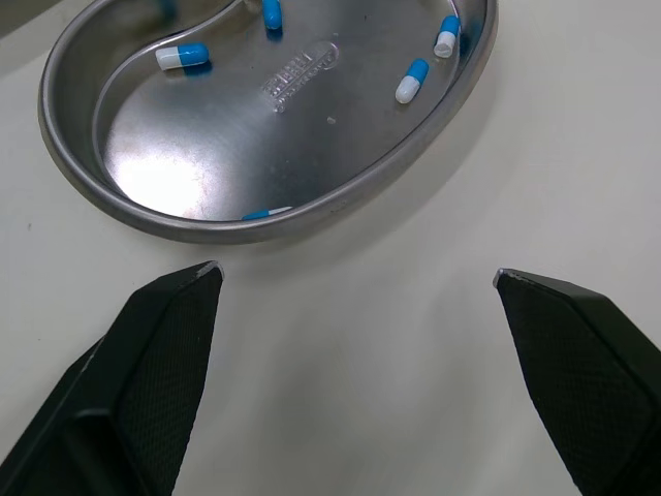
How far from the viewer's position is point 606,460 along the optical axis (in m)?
0.064

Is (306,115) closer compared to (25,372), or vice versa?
(25,372)

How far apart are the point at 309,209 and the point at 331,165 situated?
0.126ft

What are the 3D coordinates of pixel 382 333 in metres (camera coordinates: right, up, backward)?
(0.017, -0.027, -0.133)

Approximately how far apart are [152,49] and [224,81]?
0.102ft

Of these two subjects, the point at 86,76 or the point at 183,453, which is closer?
the point at 183,453

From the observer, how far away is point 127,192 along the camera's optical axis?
0.469 ft

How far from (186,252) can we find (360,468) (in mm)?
89

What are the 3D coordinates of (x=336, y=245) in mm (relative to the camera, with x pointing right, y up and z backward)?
(2, 2, -143)

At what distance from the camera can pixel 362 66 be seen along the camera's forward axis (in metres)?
0.165

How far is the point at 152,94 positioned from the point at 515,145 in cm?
14.5

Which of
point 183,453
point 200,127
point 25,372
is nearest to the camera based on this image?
point 183,453

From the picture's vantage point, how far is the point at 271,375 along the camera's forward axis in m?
0.122

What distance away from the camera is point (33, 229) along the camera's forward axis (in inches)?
5.40

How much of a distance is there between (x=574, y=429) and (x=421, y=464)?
5.7 centimetres

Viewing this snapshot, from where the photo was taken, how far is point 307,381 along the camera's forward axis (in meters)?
0.124

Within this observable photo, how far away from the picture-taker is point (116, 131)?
150 millimetres

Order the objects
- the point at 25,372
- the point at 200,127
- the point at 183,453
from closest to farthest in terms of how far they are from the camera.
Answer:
the point at 183,453 → the point at 25,372 → the point at 200,127

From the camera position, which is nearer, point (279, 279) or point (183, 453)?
point (183, 453)

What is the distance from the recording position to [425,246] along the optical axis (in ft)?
0.477

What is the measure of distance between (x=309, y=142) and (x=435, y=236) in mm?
59

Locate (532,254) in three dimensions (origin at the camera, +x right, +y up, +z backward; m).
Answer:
(0.073, -0.002, -0.145)

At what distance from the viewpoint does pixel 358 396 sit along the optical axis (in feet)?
0.408
